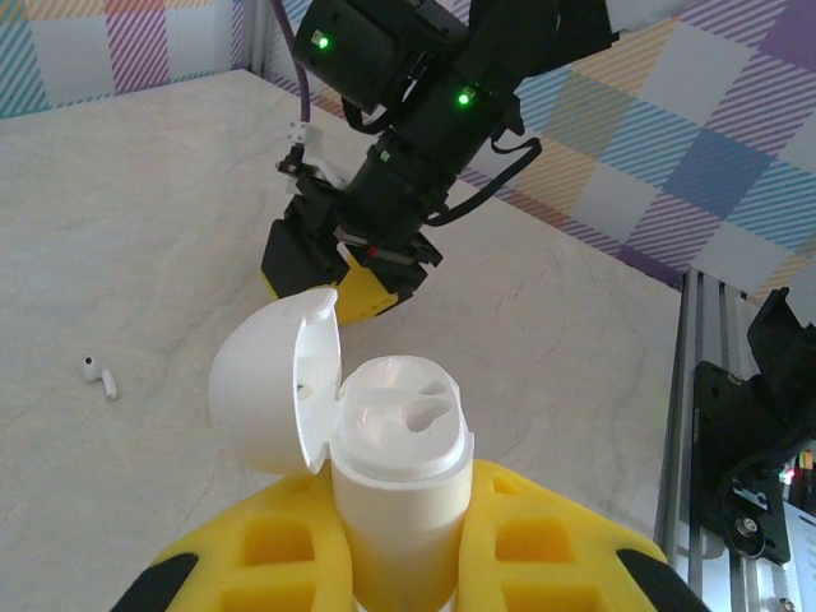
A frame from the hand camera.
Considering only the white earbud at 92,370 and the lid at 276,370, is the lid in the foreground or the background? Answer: the foreground
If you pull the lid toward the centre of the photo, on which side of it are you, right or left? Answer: right
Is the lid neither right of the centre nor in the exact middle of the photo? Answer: yes
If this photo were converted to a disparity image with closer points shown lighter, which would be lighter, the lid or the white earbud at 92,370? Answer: the lid
